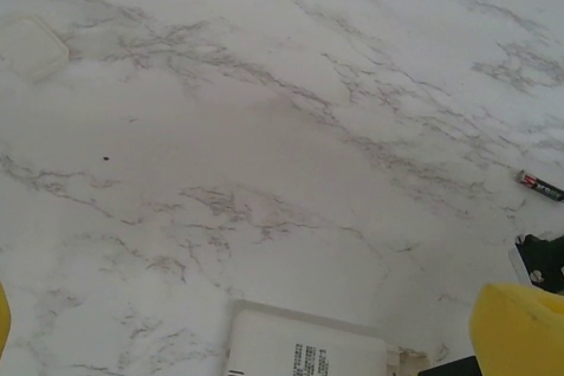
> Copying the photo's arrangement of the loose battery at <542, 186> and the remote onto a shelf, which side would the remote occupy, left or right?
left
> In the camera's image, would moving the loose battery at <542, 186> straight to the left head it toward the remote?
yes
